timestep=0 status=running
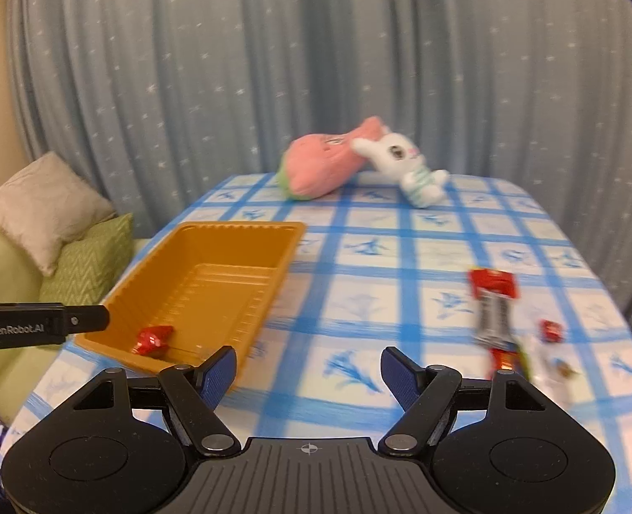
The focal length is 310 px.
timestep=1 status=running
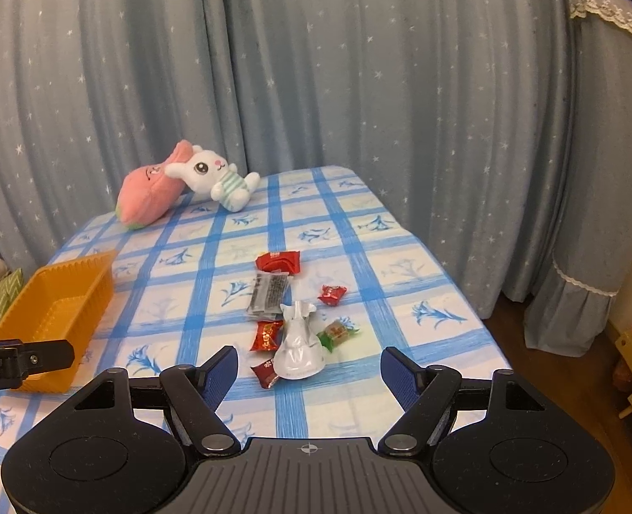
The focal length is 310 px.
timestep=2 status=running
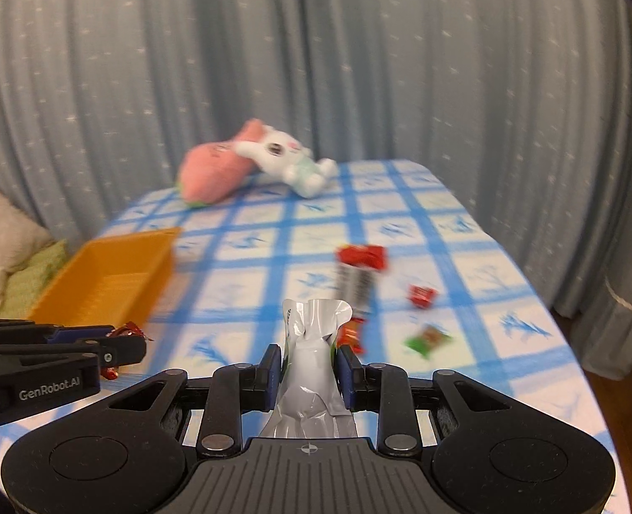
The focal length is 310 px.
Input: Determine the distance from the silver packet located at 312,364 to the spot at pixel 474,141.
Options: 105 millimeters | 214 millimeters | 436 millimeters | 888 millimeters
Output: 888 millimeters
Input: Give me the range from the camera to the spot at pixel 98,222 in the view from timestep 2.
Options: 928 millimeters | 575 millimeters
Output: 928 millimeters
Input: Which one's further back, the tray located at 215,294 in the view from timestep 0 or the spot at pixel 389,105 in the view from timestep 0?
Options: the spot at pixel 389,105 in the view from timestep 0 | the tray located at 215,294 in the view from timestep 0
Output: the spot at pixel 389,105 in the view from timestep 0
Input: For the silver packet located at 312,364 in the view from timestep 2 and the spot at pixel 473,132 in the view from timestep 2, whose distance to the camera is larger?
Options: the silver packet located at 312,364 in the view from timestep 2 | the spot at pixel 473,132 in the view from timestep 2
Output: the spot at pixel 473,132 in the view from timestep 2
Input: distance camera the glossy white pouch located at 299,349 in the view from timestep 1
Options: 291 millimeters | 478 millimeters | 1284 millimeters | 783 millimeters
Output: 291 millimeters
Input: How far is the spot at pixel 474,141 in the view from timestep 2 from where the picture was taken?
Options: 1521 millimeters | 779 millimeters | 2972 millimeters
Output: 779 millimeters
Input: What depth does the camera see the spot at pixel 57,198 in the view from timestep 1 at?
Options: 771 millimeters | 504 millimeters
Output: 771 millimeters
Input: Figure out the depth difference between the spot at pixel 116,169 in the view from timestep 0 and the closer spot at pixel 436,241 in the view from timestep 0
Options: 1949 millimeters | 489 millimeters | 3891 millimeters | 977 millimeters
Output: 489 millimeters
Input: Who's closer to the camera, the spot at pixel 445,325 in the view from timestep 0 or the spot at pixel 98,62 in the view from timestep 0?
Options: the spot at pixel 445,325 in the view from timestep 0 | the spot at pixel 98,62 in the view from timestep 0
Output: the spot at pixel 445,325 in the view from timestep 0
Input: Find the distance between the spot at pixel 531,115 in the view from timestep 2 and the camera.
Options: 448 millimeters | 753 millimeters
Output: 753 millimeters
